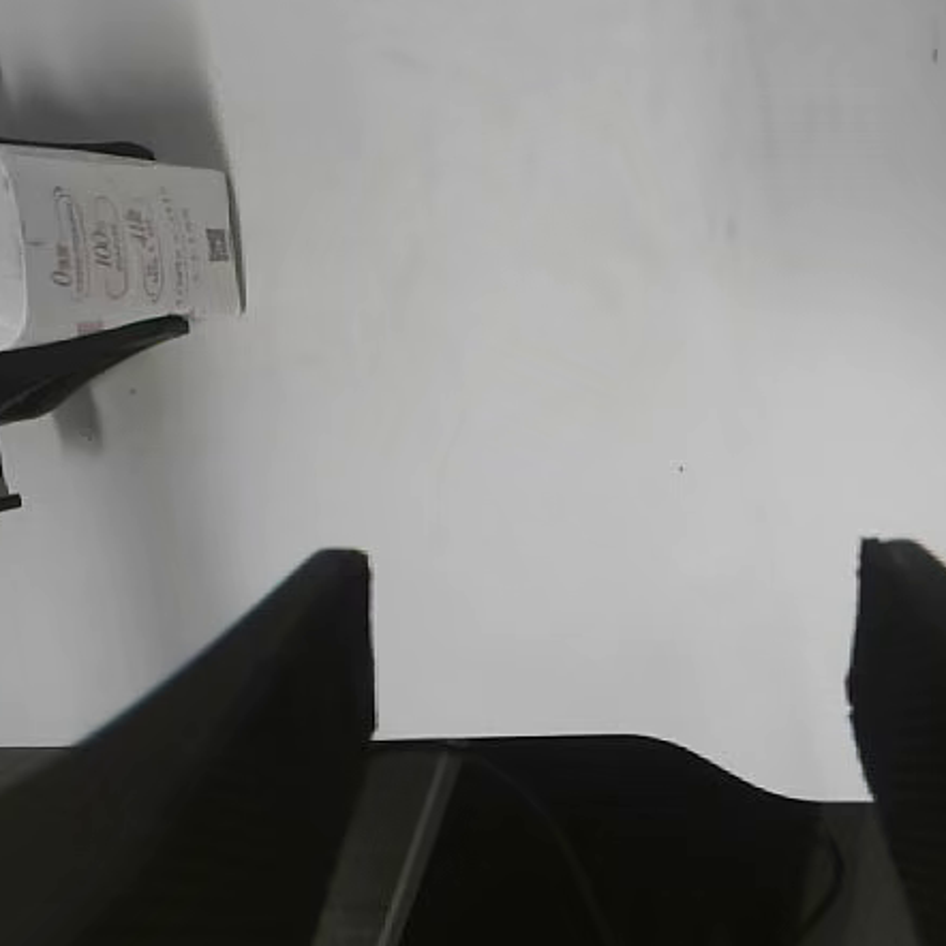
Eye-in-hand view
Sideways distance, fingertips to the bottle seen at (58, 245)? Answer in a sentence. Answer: With respect to the gripper tips, the lateral displacement of the bottle seen at (58, 245) is 15.3 centimetres left.
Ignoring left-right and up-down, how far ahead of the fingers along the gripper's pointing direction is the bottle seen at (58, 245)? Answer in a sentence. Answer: To be level with the bottle seen at (58, 245), the gripper must still advance 19.7 centimetres.
